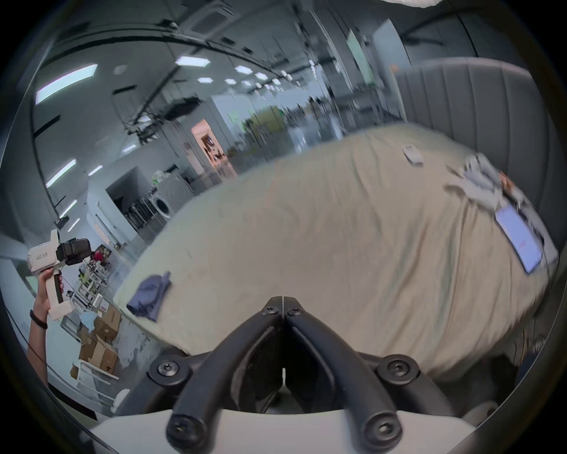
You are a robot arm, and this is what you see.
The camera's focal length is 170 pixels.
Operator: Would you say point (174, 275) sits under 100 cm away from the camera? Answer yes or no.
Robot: Yes
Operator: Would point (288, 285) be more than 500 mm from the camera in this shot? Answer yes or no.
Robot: No
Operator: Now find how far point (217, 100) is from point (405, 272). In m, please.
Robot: 8.218 m
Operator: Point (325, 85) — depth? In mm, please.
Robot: 4963 mm
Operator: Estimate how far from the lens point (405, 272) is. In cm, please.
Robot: 23.3 cm
